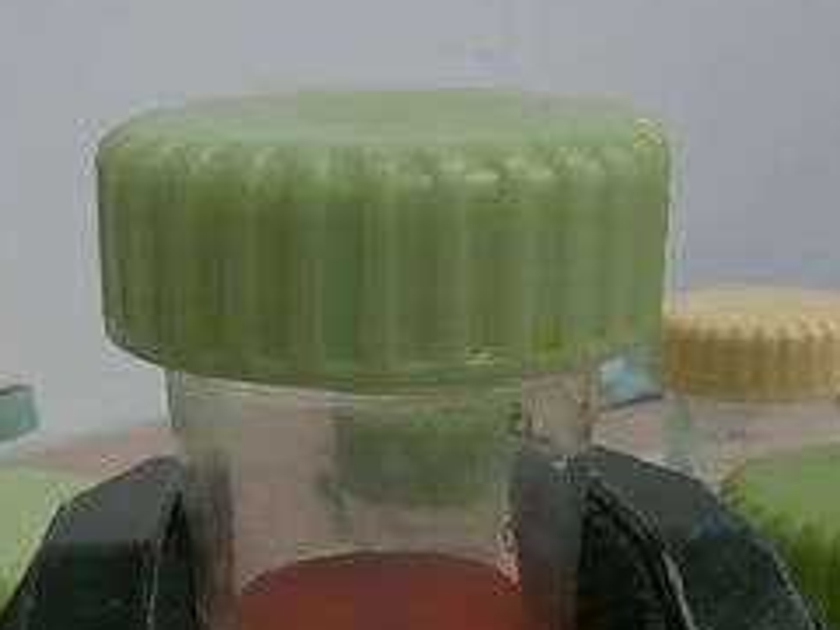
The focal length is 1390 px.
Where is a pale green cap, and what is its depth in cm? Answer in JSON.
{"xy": [306, 239], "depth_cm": 6.7}
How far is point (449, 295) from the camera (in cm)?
6.7
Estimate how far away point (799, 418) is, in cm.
21.3
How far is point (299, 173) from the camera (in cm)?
6.7
